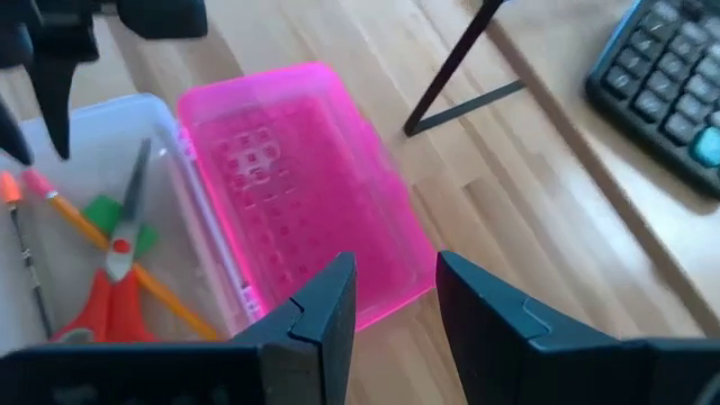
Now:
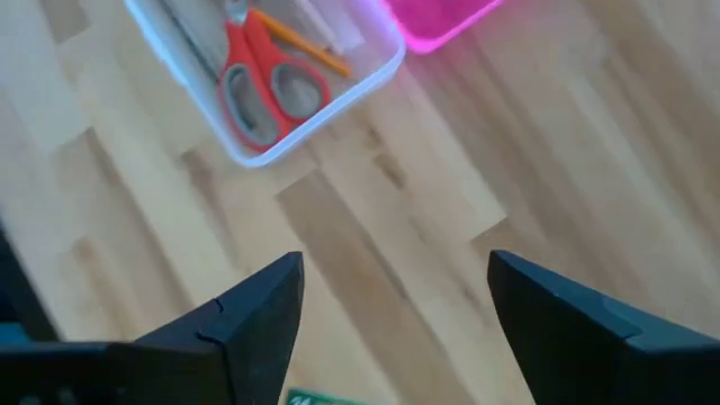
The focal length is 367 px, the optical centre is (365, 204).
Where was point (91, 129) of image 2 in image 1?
out of view
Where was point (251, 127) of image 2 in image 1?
hidden
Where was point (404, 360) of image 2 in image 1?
out of view
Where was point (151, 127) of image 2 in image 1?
out of view
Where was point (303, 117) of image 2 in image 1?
hidden
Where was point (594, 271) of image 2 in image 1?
out of view
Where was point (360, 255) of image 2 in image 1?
out of view
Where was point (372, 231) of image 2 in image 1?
out of view
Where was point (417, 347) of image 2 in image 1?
out of view
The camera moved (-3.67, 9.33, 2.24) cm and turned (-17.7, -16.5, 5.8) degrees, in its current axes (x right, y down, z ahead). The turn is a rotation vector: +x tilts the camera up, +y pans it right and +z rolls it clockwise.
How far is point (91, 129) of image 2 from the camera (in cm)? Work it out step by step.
In image 1: out of view, so can't triangulate
Depth by eye ≈ 27.1 cm
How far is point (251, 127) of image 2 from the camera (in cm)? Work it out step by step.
In image 1: hidden, so can't triangulate
Depth by eye ≈ 26.6 cm
